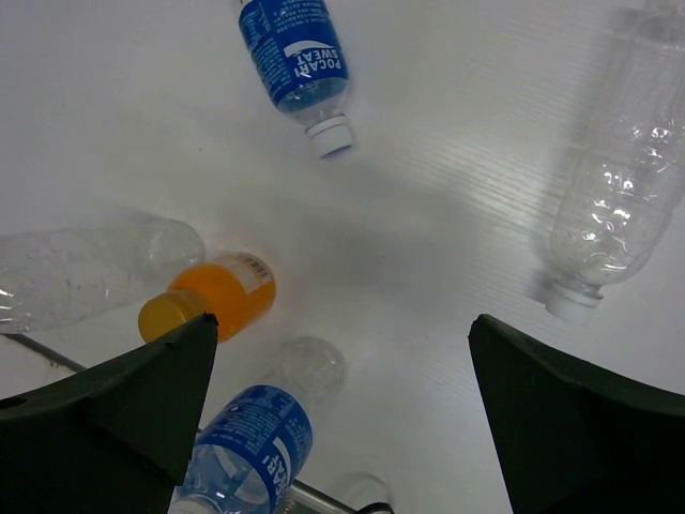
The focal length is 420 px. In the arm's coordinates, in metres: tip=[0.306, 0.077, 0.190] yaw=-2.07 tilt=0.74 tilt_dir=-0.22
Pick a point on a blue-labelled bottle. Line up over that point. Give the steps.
Blue-labelled bottle: at (291, 38)
Where the gripper would land: (404, 252)
Error right in the image: about -0.071 m
Error up in the image: about 0.151 m
Image right, in the arm's axes = (cos(yaw), sin(yaw)) = (cos(-2.07), sin(-2.07)) = (-0.479, -0.878)
Image up, in the arm's axes = (-sin(yaw), cos(yaw)) = (0.878, -0.479)
Move = error right * image right + error up * image up = -0.071 * (-0.479, -0.878) + 0.151 * (0.878, -0.479) = (0.167, -0.010) m
Goal = tip + move = (0.306, 0.077) + (0.167, -0.010) = (0.473, 0.067) m
Length of the move = sqrt(0.167^2 + (-0.010)^2) = 0.167 m
Lined up already (within 0.02 m)? 0.167 >= 0.02, so no
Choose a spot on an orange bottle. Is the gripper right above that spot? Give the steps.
Orange bottle: at (233, 286)
Where the gripper would land: (404, 252)
Error right in the image: about -0.120 m
Error up in the image: about -0.020 m
Image right, in the arm's axes = (cos(yaw), sin(yaw)) = (cos(-2.07), sin(-2.07)) = (-0.479, -0.878)
Image up, in the arm's axes = (-sin(yaw), cos(yaw)) = (0.878, -0.479)
Move = error right * image right + error up * image up = -0.120 * (-0.479, -0.878) + (-0.020) * (0.878, -0.479) = (0.040, 0.115) m
Goal = tip + move = (0.306, 0.077) + (0.040, 0.115) = (0.346, 0.192) m
Length of the move = sqrt(0.040^2 + 0.115^2) = 0.122 m
Lined up (within 0.02 m)? 0.122 >= 0.02, so no
